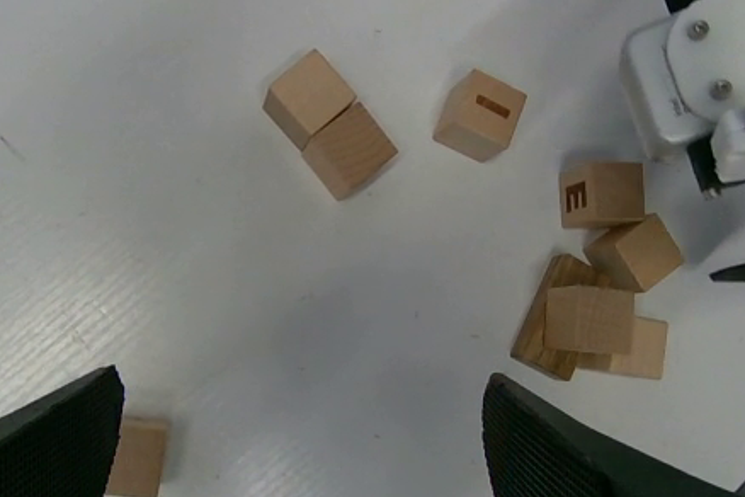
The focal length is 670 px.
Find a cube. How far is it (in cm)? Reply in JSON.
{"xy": [638, 256], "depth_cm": 33.2}
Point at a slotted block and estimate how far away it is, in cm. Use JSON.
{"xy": [601, 193], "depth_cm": 32.9}
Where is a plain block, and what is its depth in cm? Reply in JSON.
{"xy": [351, 150], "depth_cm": 30.5}
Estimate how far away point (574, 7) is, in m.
0.36
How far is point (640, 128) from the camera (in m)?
0.22
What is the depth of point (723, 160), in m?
0.19
